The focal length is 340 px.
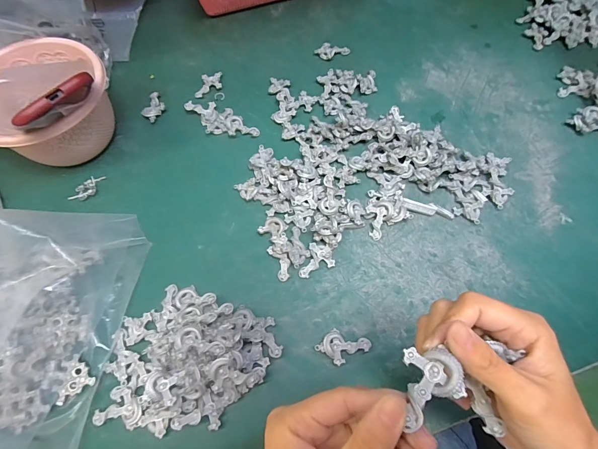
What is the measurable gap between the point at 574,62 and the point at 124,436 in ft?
2.40

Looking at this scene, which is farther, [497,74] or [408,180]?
[497,74]

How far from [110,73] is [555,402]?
602 millimetres

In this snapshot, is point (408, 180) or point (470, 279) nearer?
point (470, 279)

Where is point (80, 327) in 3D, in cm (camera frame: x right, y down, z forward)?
(-21.6, 10.2, 33.3)

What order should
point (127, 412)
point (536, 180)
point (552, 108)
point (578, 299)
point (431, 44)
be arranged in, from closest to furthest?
point (127, 412) → point (578, 299) → point (536, 180) → point (552, 108) → point (431, 44)

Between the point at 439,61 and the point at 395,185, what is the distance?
0.24 meters

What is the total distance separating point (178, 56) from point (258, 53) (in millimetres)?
120

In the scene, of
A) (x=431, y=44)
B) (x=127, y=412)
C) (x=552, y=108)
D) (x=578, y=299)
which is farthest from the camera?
(x=431, y=44)

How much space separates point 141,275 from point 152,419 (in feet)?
0.45

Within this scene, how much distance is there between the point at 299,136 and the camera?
0.43 meters

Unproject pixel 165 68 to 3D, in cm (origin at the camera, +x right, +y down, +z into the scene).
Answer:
(-19.6, -22.9, 49.5)

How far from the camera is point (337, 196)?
1.295ft

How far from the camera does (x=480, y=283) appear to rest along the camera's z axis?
35.1 centimetres

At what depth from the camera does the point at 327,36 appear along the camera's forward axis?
525 millimetres

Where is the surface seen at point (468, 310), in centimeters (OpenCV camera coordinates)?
(9.5, 4.8, 18.7)

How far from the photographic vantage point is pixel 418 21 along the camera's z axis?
54.3 cm

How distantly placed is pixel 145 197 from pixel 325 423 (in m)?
0.33

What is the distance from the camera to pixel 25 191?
0.41 metres

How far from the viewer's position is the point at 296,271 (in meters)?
0.36

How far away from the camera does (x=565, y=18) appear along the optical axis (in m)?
0.52

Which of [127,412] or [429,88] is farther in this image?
[429,88]

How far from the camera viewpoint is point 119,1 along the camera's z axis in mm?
551
